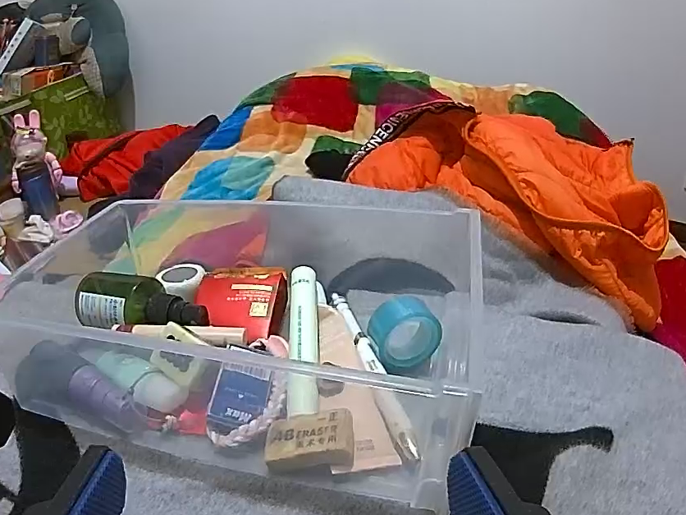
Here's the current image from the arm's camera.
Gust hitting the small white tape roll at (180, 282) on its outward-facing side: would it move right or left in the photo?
right
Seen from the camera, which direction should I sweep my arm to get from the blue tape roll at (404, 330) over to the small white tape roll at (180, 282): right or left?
left
